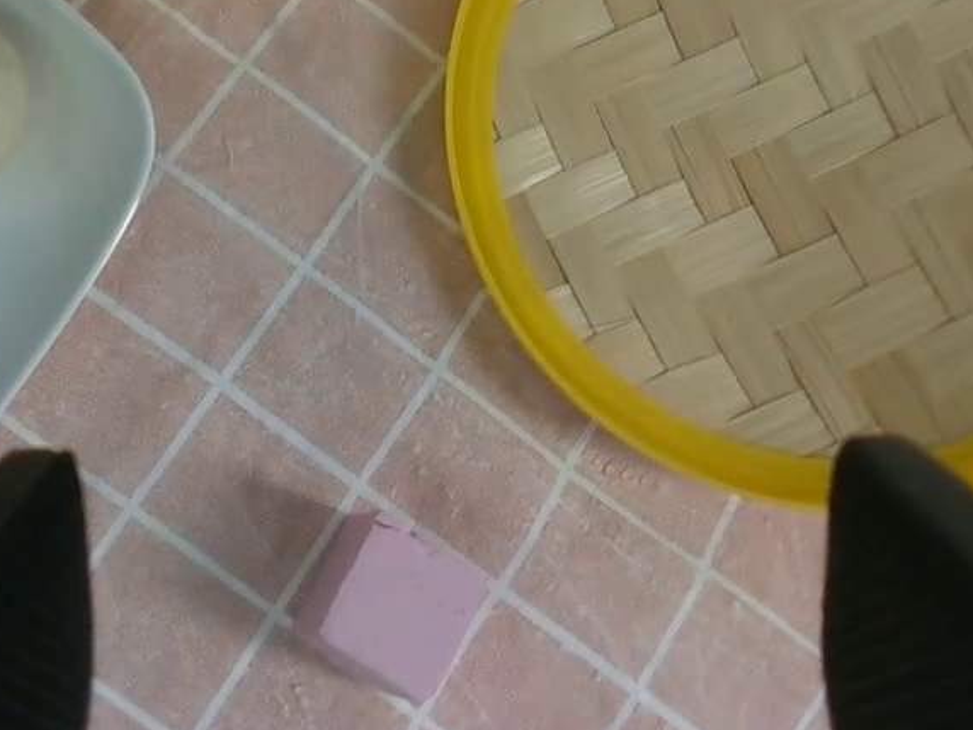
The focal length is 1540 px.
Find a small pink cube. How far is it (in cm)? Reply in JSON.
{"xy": [397, 587], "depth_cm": 39.0}
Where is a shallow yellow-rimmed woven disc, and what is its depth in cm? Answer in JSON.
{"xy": [842, 85], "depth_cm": 47.2}
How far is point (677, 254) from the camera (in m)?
0.46
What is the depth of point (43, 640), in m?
0.10
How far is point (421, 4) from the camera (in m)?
0.47
